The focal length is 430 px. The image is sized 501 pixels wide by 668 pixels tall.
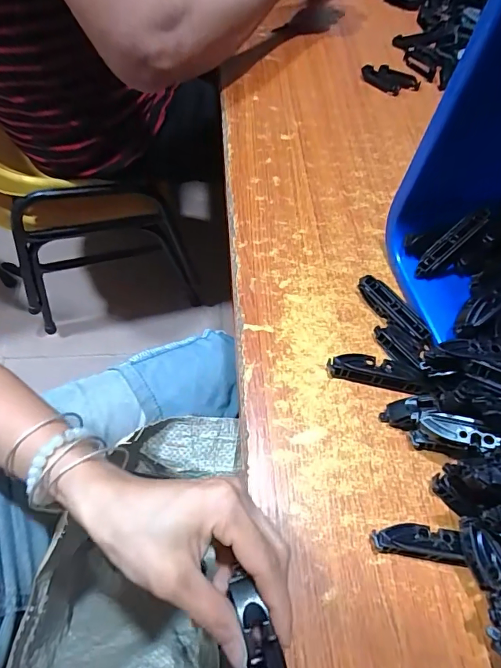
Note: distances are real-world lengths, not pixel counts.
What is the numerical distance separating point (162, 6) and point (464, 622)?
0.558 meters

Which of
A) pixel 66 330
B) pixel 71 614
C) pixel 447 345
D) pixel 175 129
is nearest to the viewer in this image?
pixel 447 345

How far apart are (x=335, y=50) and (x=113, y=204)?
41.8cm

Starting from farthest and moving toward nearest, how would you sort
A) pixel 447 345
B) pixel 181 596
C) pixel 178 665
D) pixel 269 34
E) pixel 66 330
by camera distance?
pixel 66 330 > pixel 269 34 > pixel 178 665 > pixel 447 345 > pixel 181 596

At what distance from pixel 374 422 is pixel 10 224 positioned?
685 millimetres

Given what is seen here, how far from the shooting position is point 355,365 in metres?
0.350

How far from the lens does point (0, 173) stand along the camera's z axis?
2.129ft

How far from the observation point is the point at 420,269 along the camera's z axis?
0.391 meters

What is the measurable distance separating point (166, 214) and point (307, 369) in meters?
0.514

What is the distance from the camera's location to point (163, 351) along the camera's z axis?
0.550m

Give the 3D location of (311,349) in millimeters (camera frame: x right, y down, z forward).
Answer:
(52, 13, 374)

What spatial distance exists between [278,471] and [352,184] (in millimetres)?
320

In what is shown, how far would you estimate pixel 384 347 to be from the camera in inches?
14.76

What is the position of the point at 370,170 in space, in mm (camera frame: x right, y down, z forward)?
(136, -185, 491)

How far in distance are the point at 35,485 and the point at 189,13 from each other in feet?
1.451

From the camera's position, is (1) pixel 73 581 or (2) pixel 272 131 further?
(2) pixel 272 131

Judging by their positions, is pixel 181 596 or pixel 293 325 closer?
pixel 181 596

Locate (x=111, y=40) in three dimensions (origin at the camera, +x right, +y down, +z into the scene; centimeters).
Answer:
(-13.6, -28.7, 42.4)

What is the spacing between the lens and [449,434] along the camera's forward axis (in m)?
0.309

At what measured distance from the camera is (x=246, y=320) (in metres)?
0.383

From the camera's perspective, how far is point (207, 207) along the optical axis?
124.6 centimetres

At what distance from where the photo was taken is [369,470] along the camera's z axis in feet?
1.072

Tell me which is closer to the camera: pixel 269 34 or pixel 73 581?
pixel 73 581
